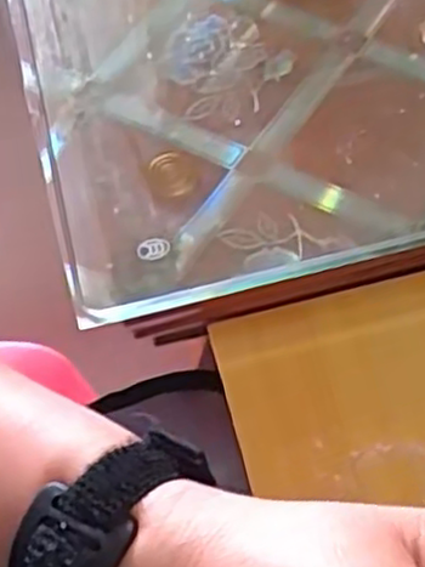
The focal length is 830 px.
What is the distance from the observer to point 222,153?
36.6 cm

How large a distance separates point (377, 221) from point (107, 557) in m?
0.181

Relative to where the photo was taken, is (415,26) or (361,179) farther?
(415,26)

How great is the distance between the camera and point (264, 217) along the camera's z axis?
351mm

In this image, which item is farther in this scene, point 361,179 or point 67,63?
point 67,63

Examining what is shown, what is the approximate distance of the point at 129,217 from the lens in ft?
1.165

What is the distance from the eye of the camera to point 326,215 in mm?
349

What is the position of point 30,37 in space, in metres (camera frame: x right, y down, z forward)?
(-0.085, -0.117, 0.409)

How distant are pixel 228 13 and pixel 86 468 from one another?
9.34 inches

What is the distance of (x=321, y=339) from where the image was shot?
14.05 inches

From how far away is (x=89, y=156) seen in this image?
1.228ft

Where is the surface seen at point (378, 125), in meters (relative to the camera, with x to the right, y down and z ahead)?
(0.073, -0.069, 0.362)

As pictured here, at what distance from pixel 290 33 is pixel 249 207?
0.096 m

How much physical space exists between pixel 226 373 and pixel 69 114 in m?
0.137

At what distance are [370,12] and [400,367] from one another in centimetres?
17.1

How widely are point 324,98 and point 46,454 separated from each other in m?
0.205

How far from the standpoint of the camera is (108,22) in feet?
1.320

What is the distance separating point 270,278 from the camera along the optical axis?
0.337 metres

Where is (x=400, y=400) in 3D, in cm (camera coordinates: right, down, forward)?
(7.9, 4.9, 34.2)

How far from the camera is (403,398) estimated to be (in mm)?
342
